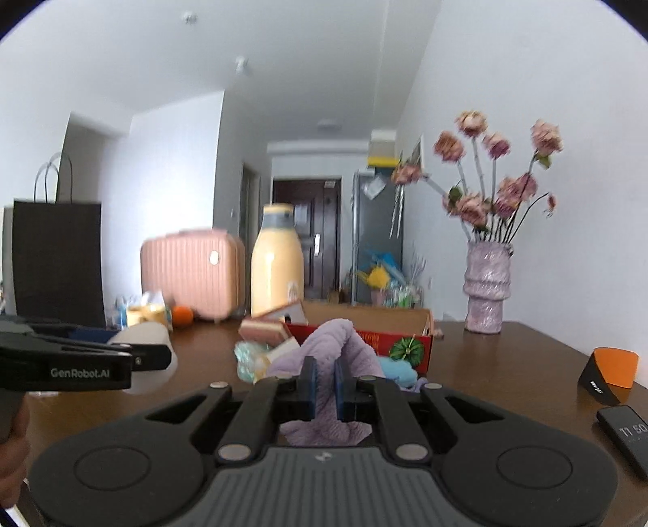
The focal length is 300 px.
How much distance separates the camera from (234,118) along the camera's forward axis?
3.13 m

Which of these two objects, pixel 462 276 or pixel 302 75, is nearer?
pixel 462 276

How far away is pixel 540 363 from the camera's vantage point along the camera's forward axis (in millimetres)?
486

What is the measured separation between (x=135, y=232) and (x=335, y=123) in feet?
9.77

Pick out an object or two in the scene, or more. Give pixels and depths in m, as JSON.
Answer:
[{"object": "fluffy lilac headband", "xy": [330, 353], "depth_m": 0.139}]

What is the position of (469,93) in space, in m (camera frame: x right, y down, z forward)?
(0.707, -0.965, 1.122)

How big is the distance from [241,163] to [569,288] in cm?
382.3

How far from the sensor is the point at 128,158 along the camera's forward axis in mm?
2882

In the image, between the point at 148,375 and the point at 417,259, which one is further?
the point at 417,259

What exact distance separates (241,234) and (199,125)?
1622mm

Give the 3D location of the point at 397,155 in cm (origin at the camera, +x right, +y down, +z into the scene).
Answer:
(90.8, -169.2, 343.4)

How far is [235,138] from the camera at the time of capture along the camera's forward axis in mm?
3257

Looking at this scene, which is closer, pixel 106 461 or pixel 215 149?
pixel 106 461

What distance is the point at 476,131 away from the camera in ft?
1.87

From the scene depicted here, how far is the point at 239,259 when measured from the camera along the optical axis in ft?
2.72

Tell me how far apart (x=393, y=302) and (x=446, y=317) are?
2.276ft

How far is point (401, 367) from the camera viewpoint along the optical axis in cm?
42.9

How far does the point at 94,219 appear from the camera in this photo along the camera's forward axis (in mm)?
549
